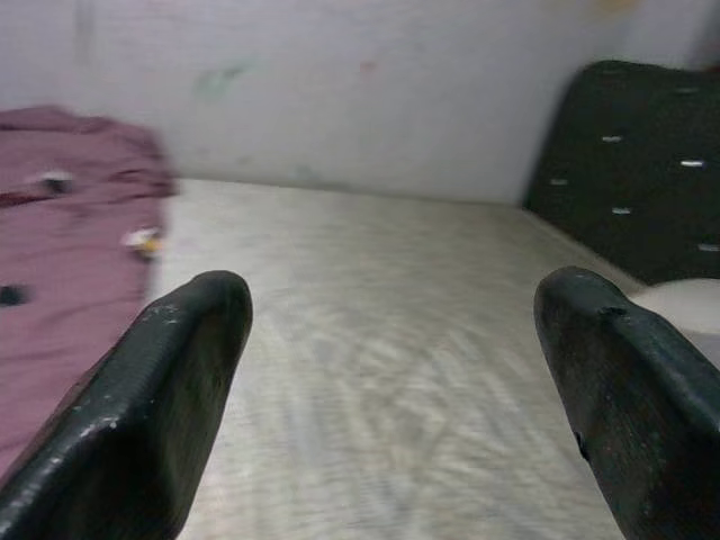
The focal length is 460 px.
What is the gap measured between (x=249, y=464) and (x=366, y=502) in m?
0.142

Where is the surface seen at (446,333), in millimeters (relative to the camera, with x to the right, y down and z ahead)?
(155, 119, 856)

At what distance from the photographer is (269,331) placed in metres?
0.759

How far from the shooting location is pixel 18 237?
0.815 meters

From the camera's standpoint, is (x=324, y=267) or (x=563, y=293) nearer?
(x=563, y=293)

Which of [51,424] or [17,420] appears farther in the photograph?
[17,420]

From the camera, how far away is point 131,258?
833 mm

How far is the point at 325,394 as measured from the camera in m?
0.658

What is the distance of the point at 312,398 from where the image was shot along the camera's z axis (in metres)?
0.647

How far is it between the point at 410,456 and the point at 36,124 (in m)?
1.119

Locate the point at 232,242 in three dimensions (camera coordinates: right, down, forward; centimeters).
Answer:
(-28.5, -5.9, 100.0)

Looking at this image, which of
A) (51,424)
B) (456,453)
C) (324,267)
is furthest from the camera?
(324,267)

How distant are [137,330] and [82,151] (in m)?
1.199

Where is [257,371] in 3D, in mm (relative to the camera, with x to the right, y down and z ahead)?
(-155, 149, 671)

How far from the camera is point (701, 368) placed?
0.204ft

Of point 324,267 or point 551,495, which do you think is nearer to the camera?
point 551,495

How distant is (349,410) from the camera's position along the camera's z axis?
641 millimetres

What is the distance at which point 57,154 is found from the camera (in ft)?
3.358

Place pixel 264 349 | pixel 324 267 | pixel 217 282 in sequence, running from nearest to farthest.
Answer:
pixel 217 282 → pixel 264 349 → pixel 324 267

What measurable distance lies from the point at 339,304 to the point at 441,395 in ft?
0.876

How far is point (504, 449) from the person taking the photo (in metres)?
0.630

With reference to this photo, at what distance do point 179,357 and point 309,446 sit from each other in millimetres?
550

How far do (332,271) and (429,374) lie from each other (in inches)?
13.06
